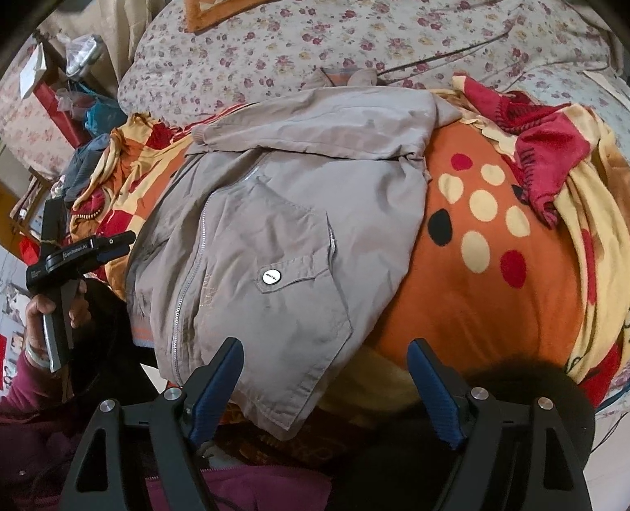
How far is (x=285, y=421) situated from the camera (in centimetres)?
14.3

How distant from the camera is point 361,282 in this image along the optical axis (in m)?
0.18

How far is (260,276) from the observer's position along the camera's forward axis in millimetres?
209

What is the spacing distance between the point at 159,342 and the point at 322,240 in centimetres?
20.5

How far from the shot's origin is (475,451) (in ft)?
0.13

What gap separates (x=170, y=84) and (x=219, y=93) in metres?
0.26

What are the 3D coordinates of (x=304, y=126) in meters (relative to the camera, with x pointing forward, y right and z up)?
(0.289, -0.014, 0.164)

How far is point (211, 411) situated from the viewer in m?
0.07

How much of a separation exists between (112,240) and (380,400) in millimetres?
349

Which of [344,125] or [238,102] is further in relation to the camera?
[238,102]

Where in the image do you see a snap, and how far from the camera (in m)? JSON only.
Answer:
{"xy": [271, 277], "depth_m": 0.207}

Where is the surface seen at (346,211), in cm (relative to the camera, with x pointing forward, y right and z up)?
(22.6, 2.8, 4.0)

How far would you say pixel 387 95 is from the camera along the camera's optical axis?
30.7 centimetres

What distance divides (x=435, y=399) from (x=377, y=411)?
13.1 centimetres

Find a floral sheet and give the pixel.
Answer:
(360, 39)

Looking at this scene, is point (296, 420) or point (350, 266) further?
point (350, 266)

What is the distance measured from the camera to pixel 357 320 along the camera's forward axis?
16.4cm

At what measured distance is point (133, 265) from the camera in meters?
0.32

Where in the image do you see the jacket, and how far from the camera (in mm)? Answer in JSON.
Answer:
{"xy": [287, 215], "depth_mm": 241}

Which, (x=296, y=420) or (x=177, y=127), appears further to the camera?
(x=177, y=127)

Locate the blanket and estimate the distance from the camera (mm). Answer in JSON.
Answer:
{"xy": [483, 272], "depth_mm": 177}
